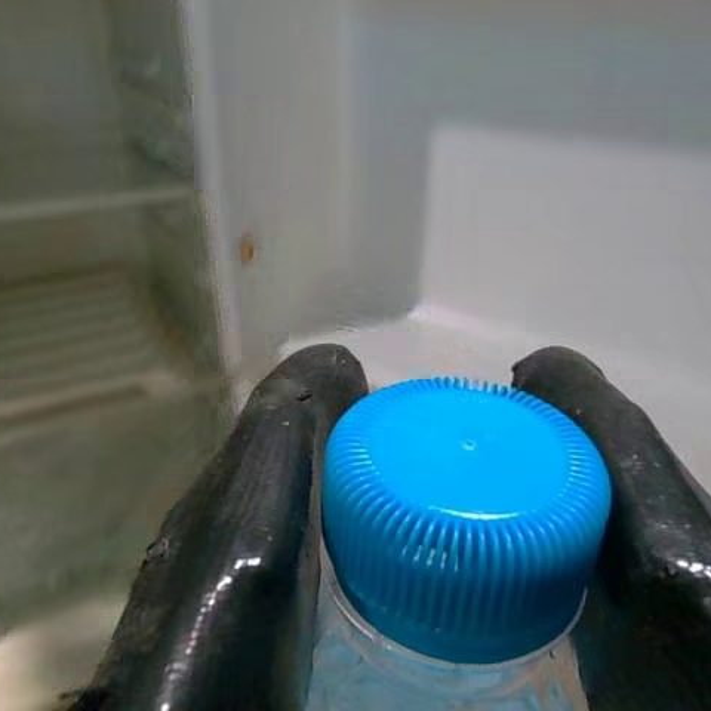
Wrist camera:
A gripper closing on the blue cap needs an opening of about 0.030 m.
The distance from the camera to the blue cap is 0.063 m.
